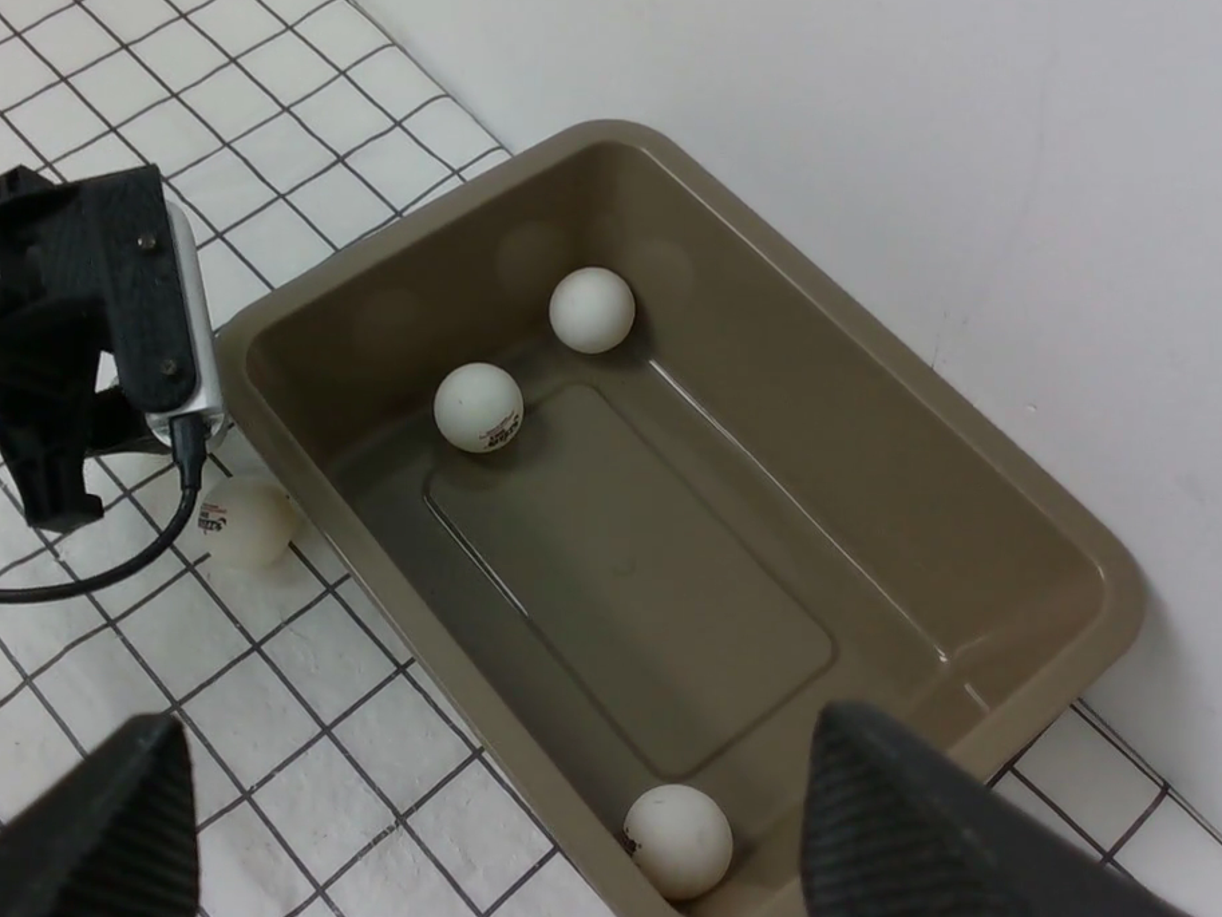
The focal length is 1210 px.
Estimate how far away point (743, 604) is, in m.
0.528
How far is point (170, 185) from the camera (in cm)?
64.9
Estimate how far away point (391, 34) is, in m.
0.712
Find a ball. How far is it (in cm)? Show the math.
Pixel: (679, 834)
Edge pixels: (645, 792), (714, 884)
Size in pixels = sqrt((714 - 645)^2 + (884 - 792)^2) = 115 px
True size: about 4.0 cm
Depth = focal length * true size / size in pixels = 1210 * 4.0 / 115 = 42.1 cm
